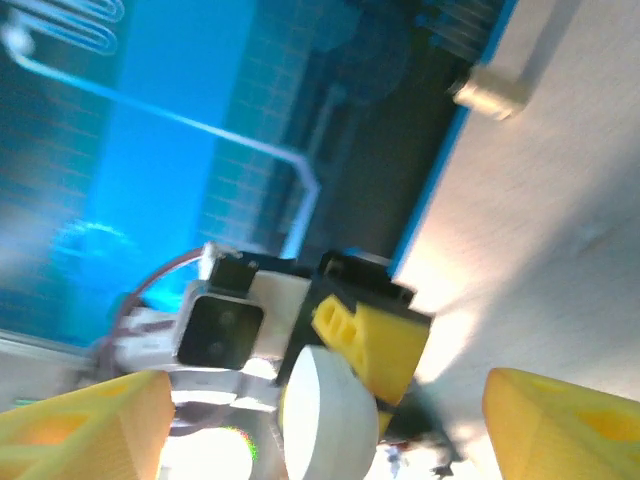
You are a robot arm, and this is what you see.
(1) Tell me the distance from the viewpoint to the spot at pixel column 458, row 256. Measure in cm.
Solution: Looks like 57.6 cm.
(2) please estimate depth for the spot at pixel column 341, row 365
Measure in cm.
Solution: Approximately 14.8 cm.
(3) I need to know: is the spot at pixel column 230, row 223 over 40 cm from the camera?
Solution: Yep
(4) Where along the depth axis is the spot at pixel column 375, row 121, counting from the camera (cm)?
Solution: The spot at pixel column 375, row 121 sits about 74.4 cm away.
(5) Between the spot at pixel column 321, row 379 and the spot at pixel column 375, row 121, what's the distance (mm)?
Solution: It's about 676 mm.
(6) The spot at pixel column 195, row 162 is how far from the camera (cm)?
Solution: 72.9 cm or so.
